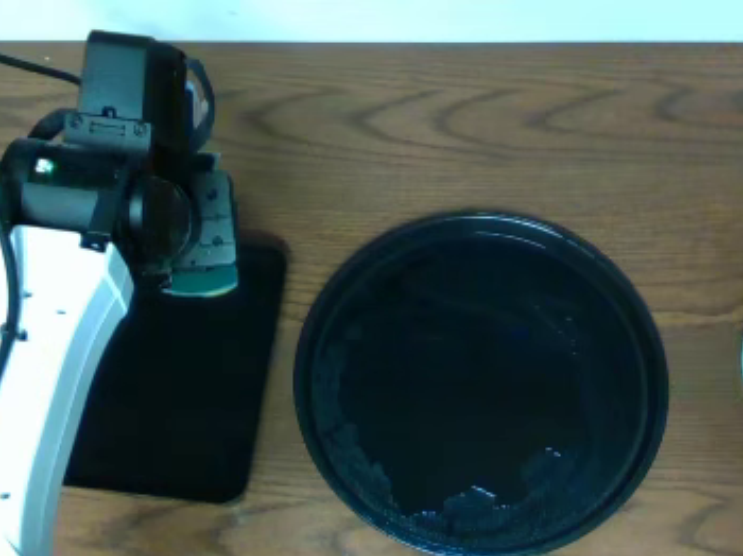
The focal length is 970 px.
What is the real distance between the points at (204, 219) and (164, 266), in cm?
4.3
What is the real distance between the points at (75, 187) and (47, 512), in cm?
16.4
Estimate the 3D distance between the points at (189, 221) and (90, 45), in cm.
13.3
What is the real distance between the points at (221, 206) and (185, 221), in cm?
4.9
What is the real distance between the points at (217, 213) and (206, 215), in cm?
0.8
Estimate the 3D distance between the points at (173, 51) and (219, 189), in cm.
11.9
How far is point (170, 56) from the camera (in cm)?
57.0
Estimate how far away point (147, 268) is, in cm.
68.0
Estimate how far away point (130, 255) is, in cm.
51.4
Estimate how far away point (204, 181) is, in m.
0.67
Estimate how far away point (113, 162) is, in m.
0.50
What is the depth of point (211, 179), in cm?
67.3
